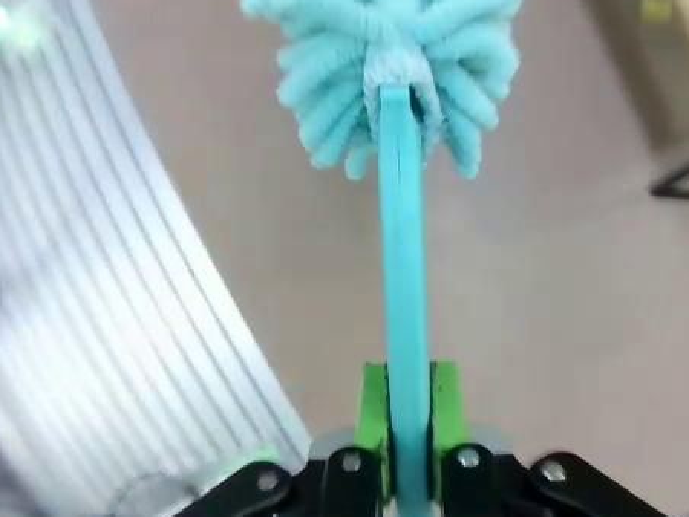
### What depth would a depth sensor at the camera report for the spot at pixel (388, 55) (mm)?
106 mm

### Depth estimate for the spot at pixel (446, 269), please. In mm, please.
481 mm

### For this image, determine the depth of the spot at pixel (69, 500). In mm, please.
689 mm

